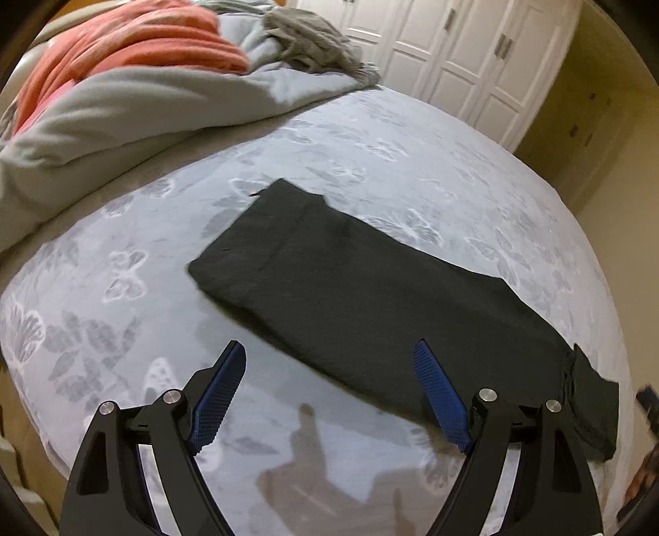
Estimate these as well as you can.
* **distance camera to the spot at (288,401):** 163 millimetres.
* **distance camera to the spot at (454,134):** 790 millimetres.
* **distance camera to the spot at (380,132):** 539 millimetres.
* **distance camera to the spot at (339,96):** 705 millimetres.
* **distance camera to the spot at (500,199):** 510 millimetres.
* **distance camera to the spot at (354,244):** 243 millimetres.
